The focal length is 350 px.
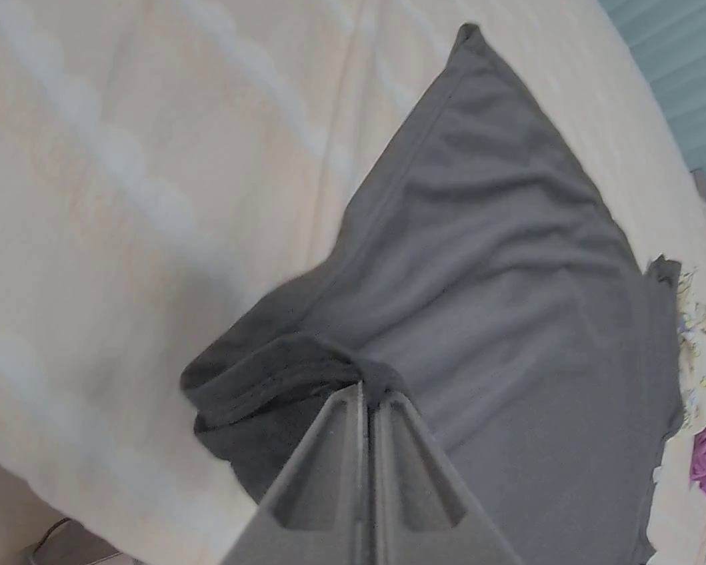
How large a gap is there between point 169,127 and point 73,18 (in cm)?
7.0

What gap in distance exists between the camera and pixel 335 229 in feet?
0.49

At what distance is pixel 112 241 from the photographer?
0.11 meters

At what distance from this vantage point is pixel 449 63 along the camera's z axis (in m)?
0.21

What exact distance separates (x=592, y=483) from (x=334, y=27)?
394mm

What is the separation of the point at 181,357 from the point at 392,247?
10.2 centimetres

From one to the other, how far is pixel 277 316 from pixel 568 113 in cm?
37.9

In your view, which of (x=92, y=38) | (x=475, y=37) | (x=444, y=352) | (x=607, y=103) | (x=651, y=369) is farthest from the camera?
(x=607, y=103)

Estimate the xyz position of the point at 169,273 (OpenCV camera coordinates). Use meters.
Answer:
(-0.066, -0.002, 0.117)

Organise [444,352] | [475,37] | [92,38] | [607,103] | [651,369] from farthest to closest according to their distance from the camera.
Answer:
[607,103], [651,369], [475,37], [444,352], [92,38]

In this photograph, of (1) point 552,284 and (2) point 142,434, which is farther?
(1) point 552,284

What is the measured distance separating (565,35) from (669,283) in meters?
0.40

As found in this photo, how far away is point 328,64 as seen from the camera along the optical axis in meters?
0.16

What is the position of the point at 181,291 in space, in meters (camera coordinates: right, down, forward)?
(-0.062, 0.005, 0.119)

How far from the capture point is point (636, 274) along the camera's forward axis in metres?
0.34

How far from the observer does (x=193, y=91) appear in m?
0.12

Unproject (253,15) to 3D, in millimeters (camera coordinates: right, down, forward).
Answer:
(-53, -133, 139)

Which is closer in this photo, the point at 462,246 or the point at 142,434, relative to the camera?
the point at 142,434

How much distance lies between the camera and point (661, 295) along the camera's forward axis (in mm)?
379

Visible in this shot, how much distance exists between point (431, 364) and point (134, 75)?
0.18 meters

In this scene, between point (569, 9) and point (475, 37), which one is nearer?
point (475, 37)

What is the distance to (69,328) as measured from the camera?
0.325 ft

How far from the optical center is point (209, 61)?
12.7 cm
